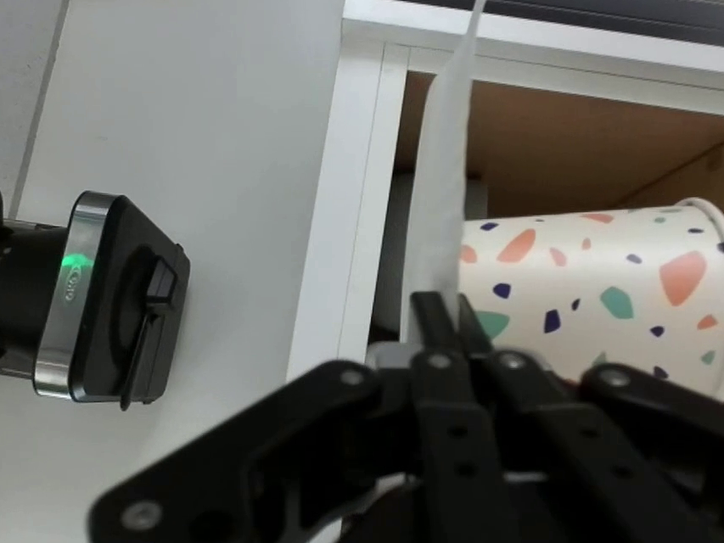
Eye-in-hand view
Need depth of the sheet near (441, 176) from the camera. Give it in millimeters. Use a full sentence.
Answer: The sheet near (441, 176) lies at roughly 179 millimeters from the camera.
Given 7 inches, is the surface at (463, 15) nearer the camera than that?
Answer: no
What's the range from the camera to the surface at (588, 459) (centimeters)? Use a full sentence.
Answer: In camera coordinates, the surface at (588, 459) has a depth of 9.3 centimeters.
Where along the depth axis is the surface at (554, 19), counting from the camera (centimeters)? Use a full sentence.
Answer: The z-distance from the camera to the surface at (554, 19) is 47.4 centimeters.
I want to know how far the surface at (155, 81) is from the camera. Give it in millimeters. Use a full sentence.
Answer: The surface at (155, 81) appears at a camera distance of 795 millimeters.
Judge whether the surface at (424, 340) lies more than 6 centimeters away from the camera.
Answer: yes
